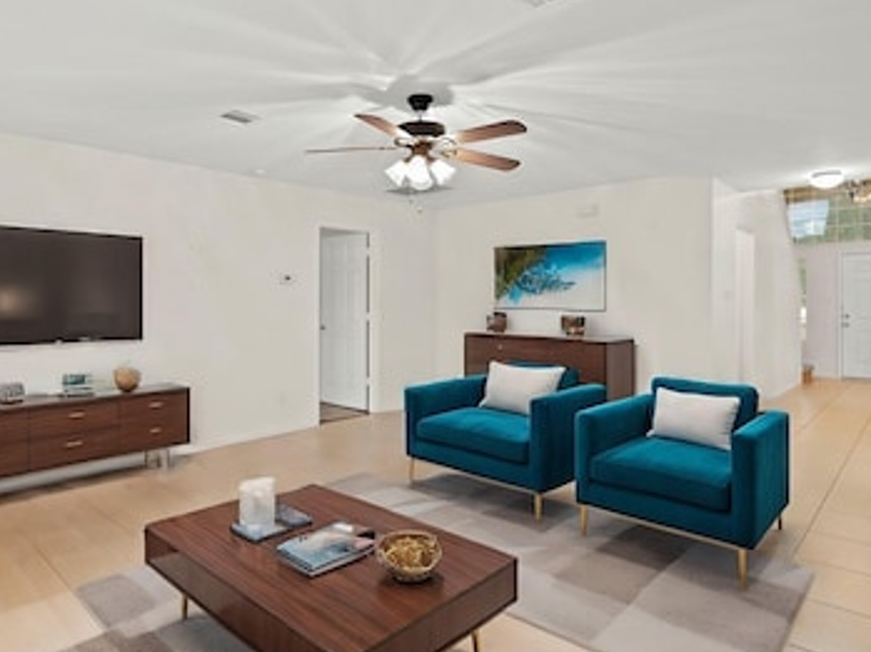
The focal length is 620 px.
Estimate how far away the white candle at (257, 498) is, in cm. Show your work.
Edge pixels: (258, 476), (258, 526)
Real size ≈ 20.8 cm
Size in pixels = 526 - 476 = 50 px
Depth = focal length * real size / size in pixels = 620 * 20.8 / 50 = 257.9 cm
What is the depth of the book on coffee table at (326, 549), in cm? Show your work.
Edge pixels: (285, 563), (376, 532)
Real size ≈ 36.8 cm
Size in pixels = sqrt((376 - 285)^2 + (563 - 532)^2) = 96 px
Depth = focal length * real size / size in pixels = 620 * 36.8 / 96 = 237.7 cm
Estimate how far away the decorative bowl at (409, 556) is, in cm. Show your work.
Edge pixels: (376, 555), (441, 555)
Real size ≈ 22.8 cm
Size in pixels = 441 - 376 = 65 px
Depth = focal length * real size / size in pixels = 620 * 22.8 / 65 = 217.5 cm
